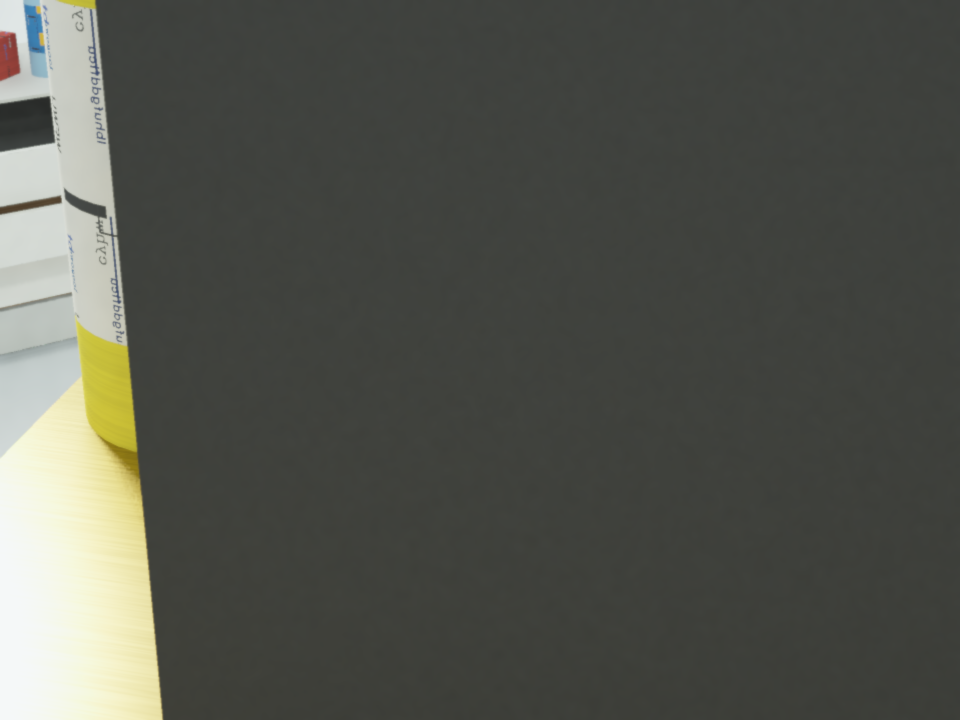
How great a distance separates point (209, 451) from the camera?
1.112ft

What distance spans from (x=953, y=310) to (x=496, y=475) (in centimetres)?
10.0

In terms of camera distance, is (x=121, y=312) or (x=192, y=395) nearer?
(x=192, y=395)

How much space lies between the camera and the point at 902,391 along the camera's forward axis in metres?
0.296

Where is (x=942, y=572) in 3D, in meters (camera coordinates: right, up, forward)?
(0.094, -0.043, 0.312)

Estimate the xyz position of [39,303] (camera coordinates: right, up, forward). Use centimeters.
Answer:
(-71.8, 9.2, 249.1)

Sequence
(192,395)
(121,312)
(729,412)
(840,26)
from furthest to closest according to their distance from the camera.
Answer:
1. (121,312)
2. (192,395)
3. (729,412)
4. (840,26)

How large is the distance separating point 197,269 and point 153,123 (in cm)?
3.2

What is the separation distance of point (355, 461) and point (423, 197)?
2.53 inches

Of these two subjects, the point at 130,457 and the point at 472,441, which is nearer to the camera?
the point at 472,441

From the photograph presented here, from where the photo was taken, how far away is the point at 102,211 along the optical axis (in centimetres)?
47.8

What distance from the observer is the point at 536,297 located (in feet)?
0.999

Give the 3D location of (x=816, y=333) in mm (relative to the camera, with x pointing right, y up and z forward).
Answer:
(65, 5, 295)

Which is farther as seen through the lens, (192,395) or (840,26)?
(192,395)

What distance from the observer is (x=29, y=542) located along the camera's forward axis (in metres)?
0.466

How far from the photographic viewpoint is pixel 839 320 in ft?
0.960

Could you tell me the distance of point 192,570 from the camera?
1.165ft

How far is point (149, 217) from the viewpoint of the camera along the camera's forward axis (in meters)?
0.316

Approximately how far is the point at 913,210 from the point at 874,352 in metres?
0.030

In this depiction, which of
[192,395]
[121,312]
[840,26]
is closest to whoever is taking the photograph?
[840,26]

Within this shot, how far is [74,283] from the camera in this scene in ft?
1.658

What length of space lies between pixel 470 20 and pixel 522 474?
9.7 cm
